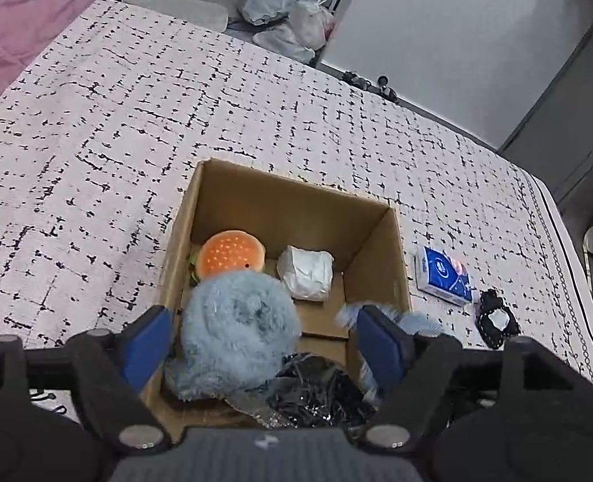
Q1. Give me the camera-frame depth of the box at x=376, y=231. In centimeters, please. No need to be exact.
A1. 34

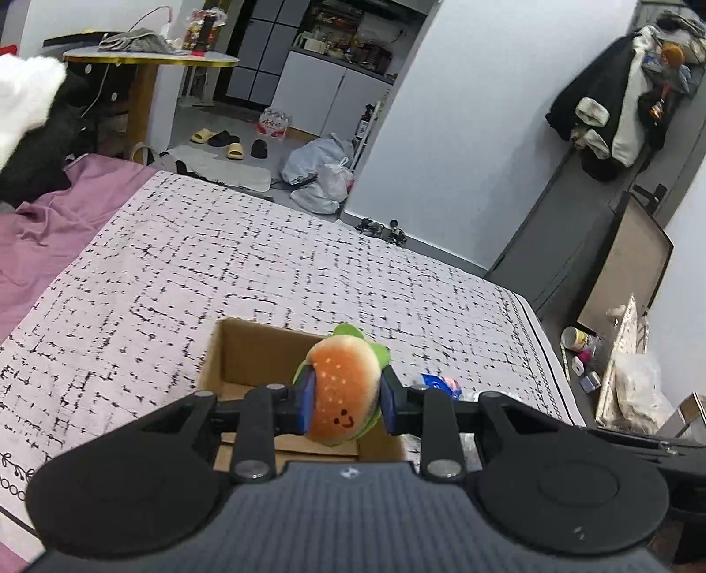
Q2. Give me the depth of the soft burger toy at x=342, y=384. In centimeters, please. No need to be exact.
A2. 13

